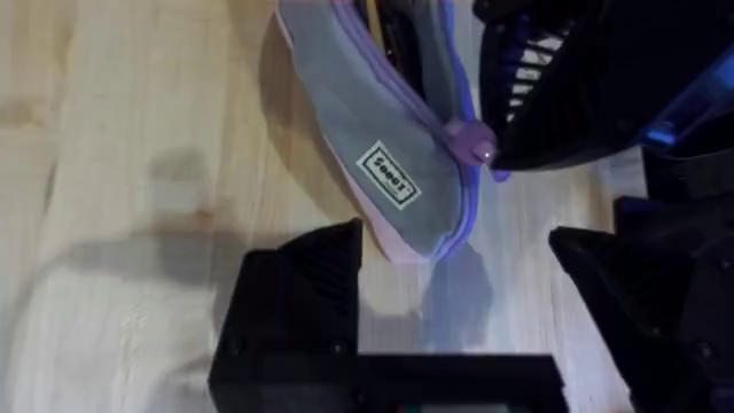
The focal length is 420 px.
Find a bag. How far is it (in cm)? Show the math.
Location: (411, 147)
Opposite edges: (326, 140), (469, 93)
Size in the image = sqrt((469 - 326)^2 + (140 - 93)^2) = 151 px
True size ≈ 8.8 cm
Distance = focal length * true size / size in the image = 420 * 8.8 / 151 = 24.5 cm
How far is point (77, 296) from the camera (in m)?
0.23
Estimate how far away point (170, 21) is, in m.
0.28
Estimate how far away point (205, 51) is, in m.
0.28
